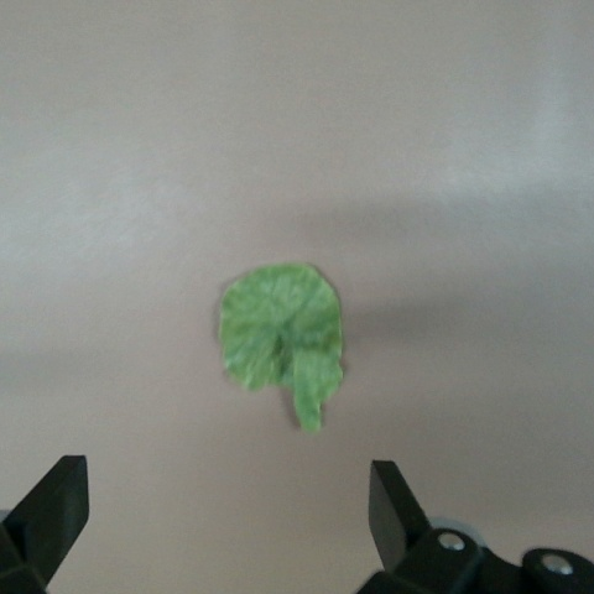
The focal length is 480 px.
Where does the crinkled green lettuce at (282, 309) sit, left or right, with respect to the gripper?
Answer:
Right.
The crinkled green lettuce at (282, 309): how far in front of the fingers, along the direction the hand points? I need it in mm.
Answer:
243 mm.
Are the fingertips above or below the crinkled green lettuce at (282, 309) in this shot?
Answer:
Below.
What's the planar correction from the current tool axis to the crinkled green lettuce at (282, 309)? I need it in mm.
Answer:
Right by 29 mm; up by 35 mm.
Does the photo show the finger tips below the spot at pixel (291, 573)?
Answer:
No.
